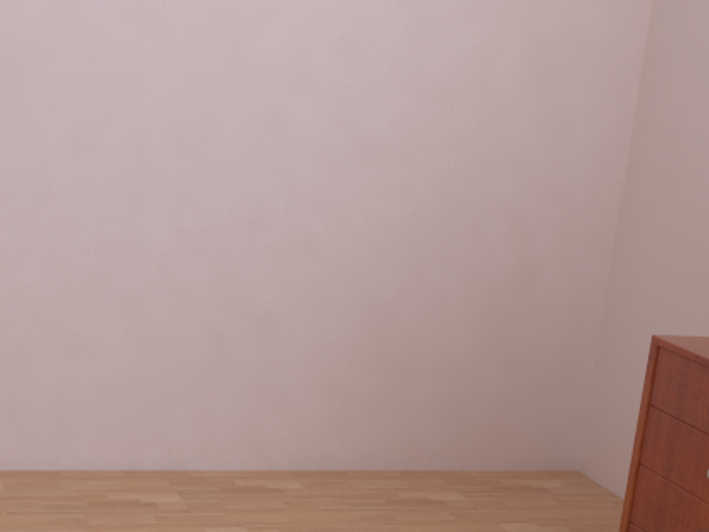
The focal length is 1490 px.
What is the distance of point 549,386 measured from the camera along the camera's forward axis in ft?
14.6

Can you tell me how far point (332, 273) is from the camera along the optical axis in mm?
4116

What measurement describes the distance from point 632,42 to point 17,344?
191cm

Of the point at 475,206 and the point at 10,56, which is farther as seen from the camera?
the point at 475,206

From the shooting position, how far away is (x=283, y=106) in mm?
3978

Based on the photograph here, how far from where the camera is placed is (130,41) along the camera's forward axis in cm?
380

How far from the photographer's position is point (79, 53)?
3761 millimetres

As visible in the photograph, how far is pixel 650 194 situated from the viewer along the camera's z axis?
14.0 ft

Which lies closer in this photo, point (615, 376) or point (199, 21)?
point (199, 21)

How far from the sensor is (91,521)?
3580 mm

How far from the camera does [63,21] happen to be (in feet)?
12.2

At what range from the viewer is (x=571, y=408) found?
448 centimetres

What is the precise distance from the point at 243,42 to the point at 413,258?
770 millimetres

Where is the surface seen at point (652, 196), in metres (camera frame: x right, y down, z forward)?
(0.84, -0.19, 4.25)

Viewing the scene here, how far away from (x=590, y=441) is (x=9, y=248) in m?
1.82

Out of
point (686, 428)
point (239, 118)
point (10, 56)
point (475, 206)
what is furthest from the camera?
point (475, 206)

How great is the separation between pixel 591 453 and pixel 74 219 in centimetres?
170

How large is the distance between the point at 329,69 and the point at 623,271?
1063 mm

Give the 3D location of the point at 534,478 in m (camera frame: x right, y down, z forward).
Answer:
(0.53, 0.63, 4.38)

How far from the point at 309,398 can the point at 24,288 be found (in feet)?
2.81

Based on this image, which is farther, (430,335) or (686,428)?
(430,335)

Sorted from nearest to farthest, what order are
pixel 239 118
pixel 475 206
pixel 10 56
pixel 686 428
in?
pixel 686 428 < pixel 10 56 < pixel 239 118 < pixel 475 206

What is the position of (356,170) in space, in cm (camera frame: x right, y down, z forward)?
(0, -26, 409)
